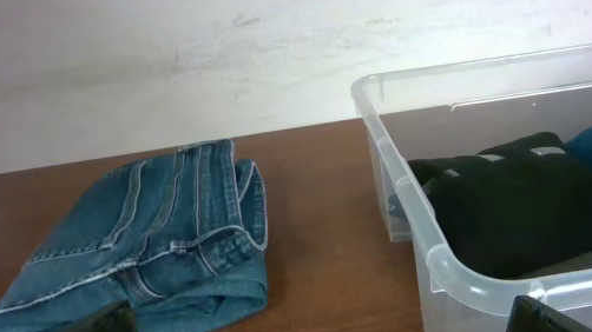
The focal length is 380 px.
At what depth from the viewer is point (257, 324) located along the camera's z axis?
0.301 m

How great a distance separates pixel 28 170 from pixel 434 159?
64.4cm

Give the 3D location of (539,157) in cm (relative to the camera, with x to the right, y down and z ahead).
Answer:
(21.3, -0.8, 31.9)

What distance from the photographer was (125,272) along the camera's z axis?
291 millimetres

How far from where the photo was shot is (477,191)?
11.37 inches

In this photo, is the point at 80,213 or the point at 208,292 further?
the point at 80,213

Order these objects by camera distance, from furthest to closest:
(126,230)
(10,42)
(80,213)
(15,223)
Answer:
1. (10,42)
2. (15,223)
3. (80,213)
4. (126,230)

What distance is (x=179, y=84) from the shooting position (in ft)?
1.969

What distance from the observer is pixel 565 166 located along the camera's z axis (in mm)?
304

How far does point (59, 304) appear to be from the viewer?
0.290 meters

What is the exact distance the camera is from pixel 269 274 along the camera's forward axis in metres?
0.346

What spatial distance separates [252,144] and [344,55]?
0.636ft

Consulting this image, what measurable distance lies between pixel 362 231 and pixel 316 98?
0.964ft

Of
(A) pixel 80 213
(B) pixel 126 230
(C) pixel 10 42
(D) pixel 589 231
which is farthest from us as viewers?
(C) pixel 10 42

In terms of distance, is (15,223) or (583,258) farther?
(15,223)

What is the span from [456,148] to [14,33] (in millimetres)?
606

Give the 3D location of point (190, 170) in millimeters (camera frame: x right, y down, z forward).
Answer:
(-111, 5, 414)

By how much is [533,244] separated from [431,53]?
392 mm

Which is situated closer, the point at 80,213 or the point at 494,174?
the point at 494,174

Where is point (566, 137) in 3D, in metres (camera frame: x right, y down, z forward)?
(0.277, -0.030, 0.370)

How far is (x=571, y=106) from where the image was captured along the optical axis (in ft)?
1.173

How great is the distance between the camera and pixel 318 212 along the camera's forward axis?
0.416 metres

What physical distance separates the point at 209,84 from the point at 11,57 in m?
0.276
